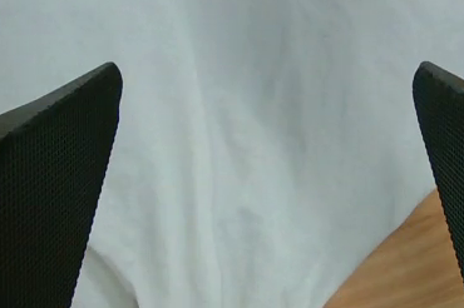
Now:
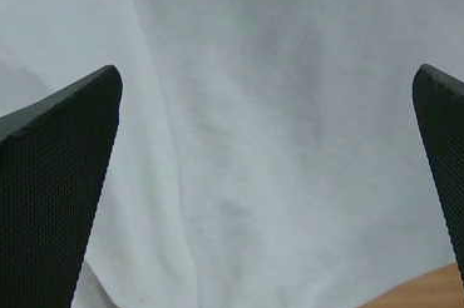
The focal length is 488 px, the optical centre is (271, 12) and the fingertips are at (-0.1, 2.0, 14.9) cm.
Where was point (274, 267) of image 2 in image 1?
[278, 267]
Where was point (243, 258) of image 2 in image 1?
[256, 262]
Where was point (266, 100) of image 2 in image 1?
[270, 122]
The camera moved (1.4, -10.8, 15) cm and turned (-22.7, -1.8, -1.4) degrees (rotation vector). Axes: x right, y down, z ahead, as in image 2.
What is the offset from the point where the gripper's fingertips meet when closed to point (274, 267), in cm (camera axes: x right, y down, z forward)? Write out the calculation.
In image 1: (278, 267)
Lens distortion: small
Corrected for the turn = (278, 267) rotated by (22.7, 1.8, 1.4) degrees = (289, 54)
Parallax in y = 54 - 267 = -213 px
Pixels from centre = 54 - 12 = 42 px
Depth = (focal length * move down - pixels from centre * move ahead) / parallax = (488 * (-10.8) - 42 * 15) / (-213) = (-5270.4 - 630) / (-213) = -5900.4 / (-213) = 27.7 cm
Right of the camera = (x - centre x) * depth / focal length = (274 - 271) * 27.7 / 488 = 0.2 cm
Down from the camera = (y - centre y) * depth / focal length = (267 - 12) * 27.7 / 488 = 14.5 cm
From the fingertips = (right, down, depth) - fingertips = (0.2, 14.5, 27.7) - (-0.1, 2.0, 14.9) = (0.3, 12.5, 12.8) cm
Between the fingers? no
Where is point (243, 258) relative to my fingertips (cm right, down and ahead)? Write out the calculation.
In image 1: (256, 262)
Lens distortion: small
Corrected for the turn = (256, 262) rotated by (22.7, 1.8, 1.4) degrees = (269, 50)
Parallax in y = 50 - 258 = -208 px
Pixels from centre = 50 - 12 = 38 px
Depth = (focal length * move down - pixels from centre * move ahead) / parallax = (488 * (-10.8) - 38 * 15) / (-208) = (-5270.4 - 570) / (-208) = -5840.4 / (-208) = 28.1 cm
Right of the camera = (x - centre x) * depth / focal length = (243 - 271) * 28.1 / 488 = -1.6 cm
Down from the camera = (y - centre y) * depth / focal length = (258 - 12) * 28.1 / 488 = 14.2 cm
From the fingertips = (right, down, depth) - fingertips = (-1.6, 14.2, 28.1) - (-0.1, 2.0, 14.9) = (-1.5, 12.2, 13.2) cm
Between the fingers? no
